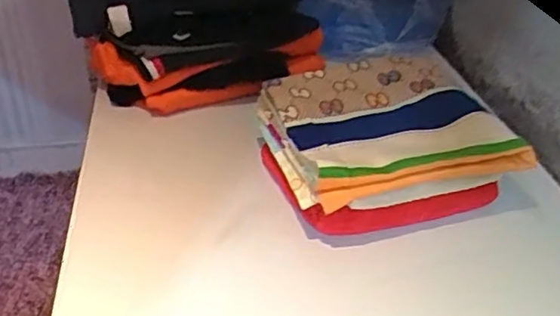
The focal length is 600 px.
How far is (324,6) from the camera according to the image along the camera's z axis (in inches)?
37.50

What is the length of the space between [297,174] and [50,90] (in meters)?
1.103

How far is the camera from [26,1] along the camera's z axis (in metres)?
1.443

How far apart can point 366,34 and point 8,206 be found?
91.7 cm

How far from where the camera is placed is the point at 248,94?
79.8 centimetres

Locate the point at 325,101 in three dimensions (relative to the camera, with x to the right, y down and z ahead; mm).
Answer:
(50, -62, 654)

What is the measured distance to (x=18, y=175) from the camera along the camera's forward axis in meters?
1.439

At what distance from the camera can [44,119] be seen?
1445mm

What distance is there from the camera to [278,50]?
2.810 ft

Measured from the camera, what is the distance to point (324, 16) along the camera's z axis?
972 millimetres

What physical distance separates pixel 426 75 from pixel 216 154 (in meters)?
0.281

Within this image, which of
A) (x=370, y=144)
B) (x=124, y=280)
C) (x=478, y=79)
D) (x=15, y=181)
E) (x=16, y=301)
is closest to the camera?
(x=370, y=144)

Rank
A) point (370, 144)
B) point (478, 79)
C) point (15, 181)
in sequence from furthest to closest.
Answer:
point (15, 181) > point (478, 79) > point (370, 144)

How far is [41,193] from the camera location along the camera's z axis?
1.415 metres

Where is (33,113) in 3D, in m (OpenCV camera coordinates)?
(-0.601, -0.109, 1.456)

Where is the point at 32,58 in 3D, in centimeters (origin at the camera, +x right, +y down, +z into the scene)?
(-61.5, -24.6, 148.3)

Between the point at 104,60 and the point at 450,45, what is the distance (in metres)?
0.602

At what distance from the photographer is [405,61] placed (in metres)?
0.729

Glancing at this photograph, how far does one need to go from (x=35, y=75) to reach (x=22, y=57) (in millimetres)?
54

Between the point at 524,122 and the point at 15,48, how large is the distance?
47.57 inches

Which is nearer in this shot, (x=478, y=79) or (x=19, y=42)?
(x=478, y=79)

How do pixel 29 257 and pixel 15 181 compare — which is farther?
pixel 15 181

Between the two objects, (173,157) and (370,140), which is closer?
(370,140)
